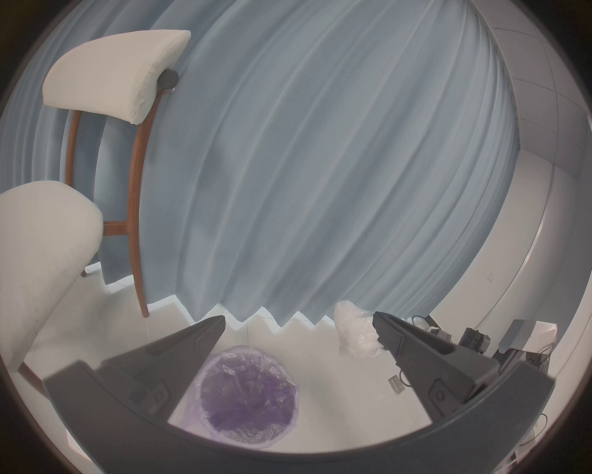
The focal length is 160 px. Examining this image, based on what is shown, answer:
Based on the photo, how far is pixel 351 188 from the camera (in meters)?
0.505

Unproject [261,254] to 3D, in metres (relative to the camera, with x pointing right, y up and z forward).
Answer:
(-0.106, -0.052, 0.496)

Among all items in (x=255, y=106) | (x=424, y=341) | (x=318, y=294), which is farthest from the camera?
(x=318, y=294)

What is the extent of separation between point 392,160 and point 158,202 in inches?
26.73

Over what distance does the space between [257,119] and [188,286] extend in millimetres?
541

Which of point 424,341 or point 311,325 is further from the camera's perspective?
point 311,325

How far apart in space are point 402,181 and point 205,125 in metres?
0.683

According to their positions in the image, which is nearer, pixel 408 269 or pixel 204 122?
pixel 204 122

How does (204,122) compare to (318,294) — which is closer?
(204,122)

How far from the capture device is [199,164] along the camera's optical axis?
0.358 metres

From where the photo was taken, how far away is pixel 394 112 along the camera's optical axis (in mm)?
394

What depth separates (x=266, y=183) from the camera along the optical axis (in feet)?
1.420

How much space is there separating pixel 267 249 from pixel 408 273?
88.2 centimetres

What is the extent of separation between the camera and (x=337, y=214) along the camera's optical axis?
0.537 m

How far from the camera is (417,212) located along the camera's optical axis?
0.595m

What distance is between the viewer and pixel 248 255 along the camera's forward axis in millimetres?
520

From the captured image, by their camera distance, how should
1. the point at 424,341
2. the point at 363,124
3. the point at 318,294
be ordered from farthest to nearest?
the point at 318,294
the point at 363,124
the point at 424,341

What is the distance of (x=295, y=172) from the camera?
0.414 m

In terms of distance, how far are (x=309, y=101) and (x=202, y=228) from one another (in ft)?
1.447

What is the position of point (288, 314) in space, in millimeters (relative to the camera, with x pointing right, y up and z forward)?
(-30, -341, 662)

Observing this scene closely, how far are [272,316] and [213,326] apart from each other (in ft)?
2.470

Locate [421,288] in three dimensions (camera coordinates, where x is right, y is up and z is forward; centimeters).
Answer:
(100.8, -41.3, 103.9)

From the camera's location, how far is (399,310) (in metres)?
1.116
